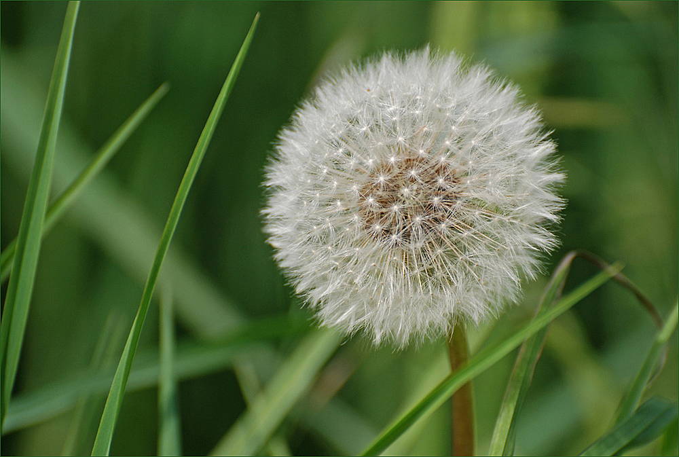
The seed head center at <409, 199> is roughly 0.6in across.
